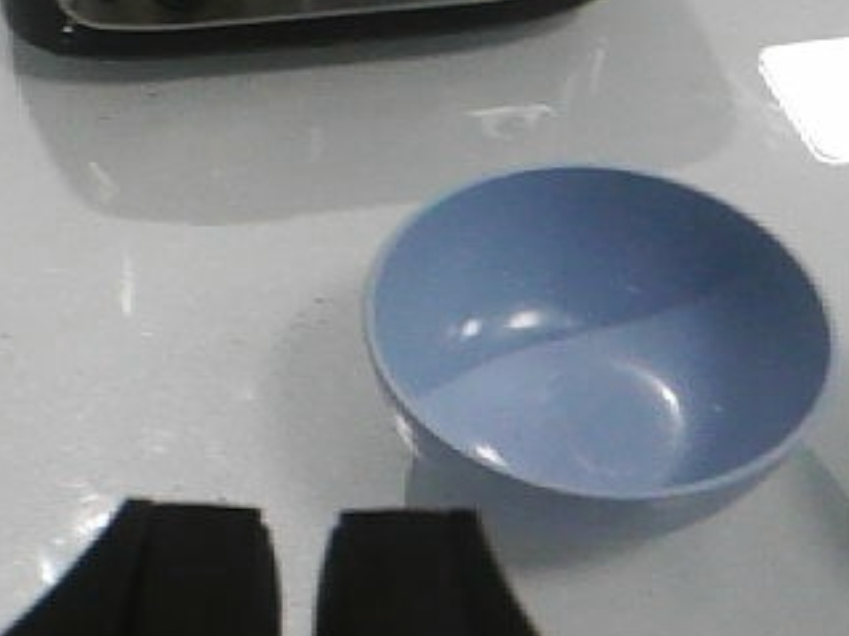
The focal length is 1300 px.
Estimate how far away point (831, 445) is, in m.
0.41
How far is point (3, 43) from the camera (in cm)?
57.7
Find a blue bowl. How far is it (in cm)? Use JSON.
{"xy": [592, 328], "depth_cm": 43.8}
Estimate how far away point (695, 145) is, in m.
0.52
